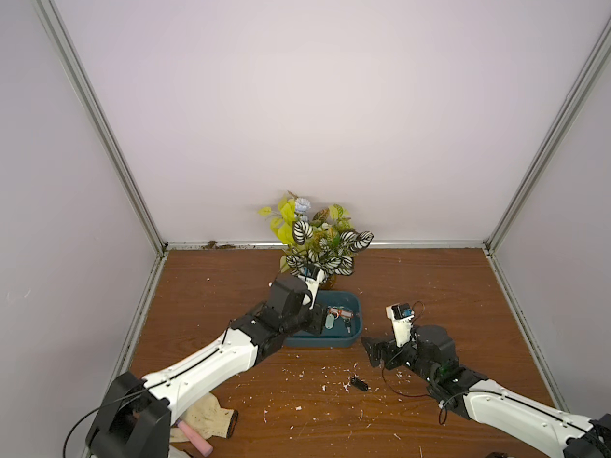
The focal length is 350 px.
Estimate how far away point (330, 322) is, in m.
1.028
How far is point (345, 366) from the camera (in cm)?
95.1
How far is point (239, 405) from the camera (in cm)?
88.8
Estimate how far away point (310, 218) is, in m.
1.016
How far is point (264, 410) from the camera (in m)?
0.875
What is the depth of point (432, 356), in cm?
66.7
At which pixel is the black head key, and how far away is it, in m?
(357, 383), 0.909 m
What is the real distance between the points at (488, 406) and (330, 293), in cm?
61.2
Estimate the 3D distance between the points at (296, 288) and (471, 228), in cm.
85.0
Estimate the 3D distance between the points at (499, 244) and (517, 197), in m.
0.198
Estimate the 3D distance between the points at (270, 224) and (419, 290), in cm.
51.6
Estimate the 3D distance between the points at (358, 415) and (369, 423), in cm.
3.1
